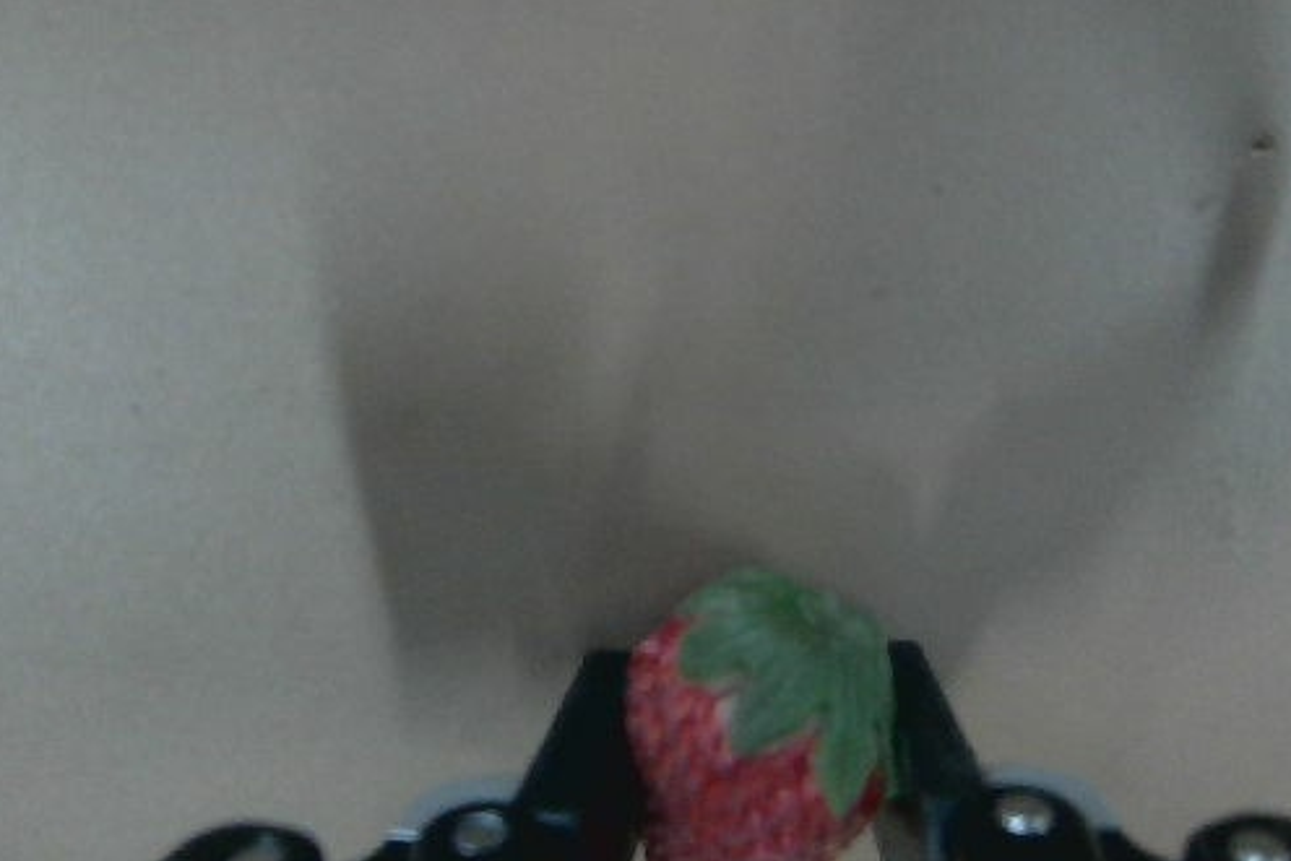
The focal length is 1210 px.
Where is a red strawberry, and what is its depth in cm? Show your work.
Pixel: (761, 690)
Edge pixels: (631, 737), (891, 737)
Span in the image = 891 - 631 = 260 px
Actual span ≈ 2.9 cm
Distance from the camera = focal length * actual span / span in the image = 1210 * 2.9 / 260 = 13.5 cm
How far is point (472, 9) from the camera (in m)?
0.115
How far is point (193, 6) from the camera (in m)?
0.111
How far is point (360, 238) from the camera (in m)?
0.122
